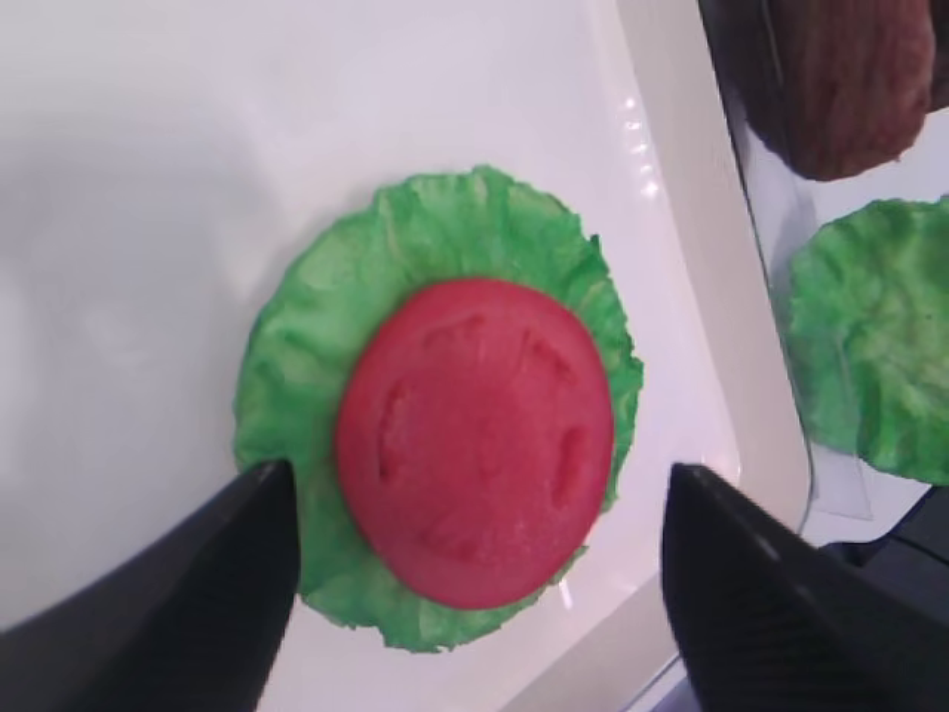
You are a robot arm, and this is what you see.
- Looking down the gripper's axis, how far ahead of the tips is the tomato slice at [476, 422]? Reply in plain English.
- The approach-axis offset between the TCP and the tomato slice at [476, 422] is 4.7 cm.
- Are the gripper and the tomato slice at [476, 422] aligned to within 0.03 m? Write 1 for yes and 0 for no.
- 1
